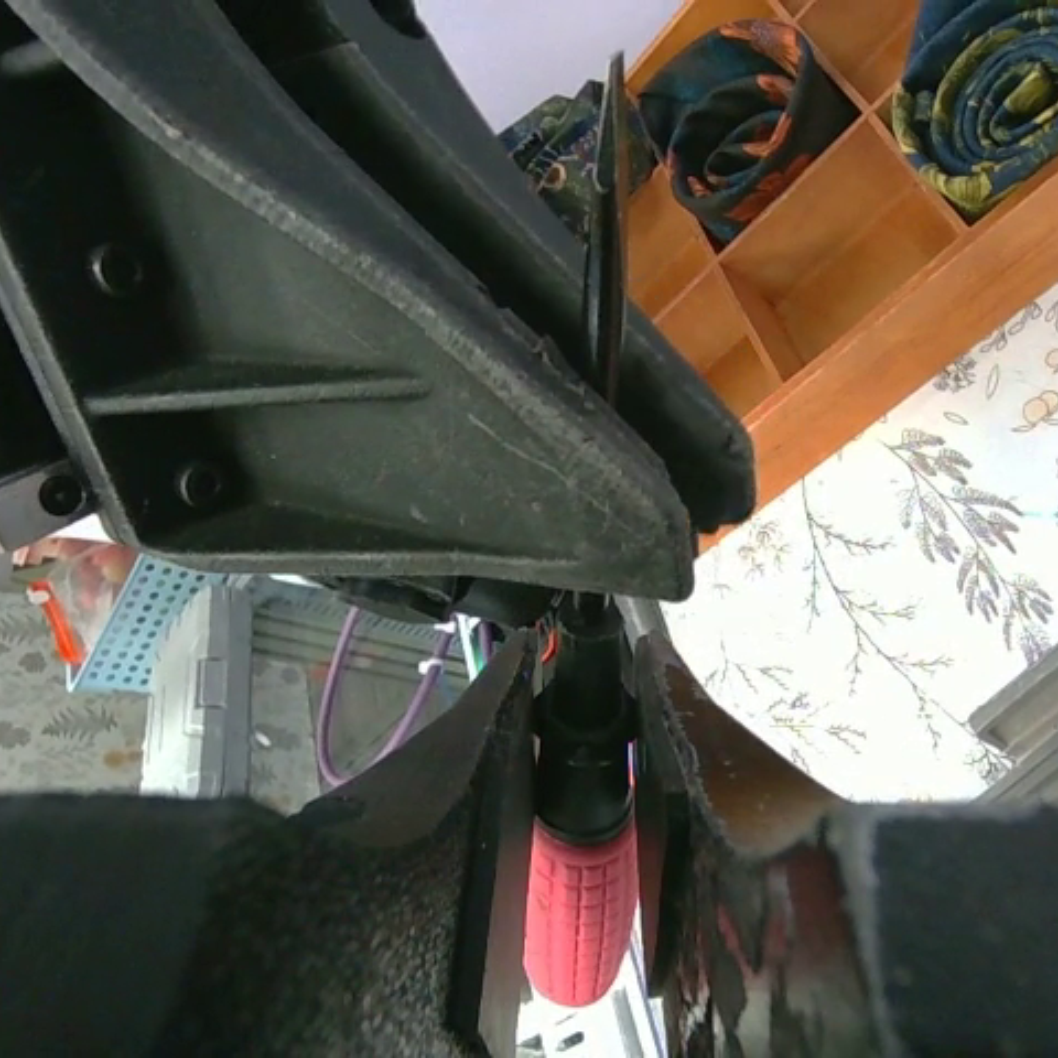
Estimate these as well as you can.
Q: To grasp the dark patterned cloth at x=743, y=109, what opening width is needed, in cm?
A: 7.8 cm
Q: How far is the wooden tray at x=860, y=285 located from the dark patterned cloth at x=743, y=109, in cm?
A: 9.7 cm
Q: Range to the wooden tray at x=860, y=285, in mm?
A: 378 mm
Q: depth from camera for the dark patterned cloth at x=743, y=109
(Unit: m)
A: 0.388 m
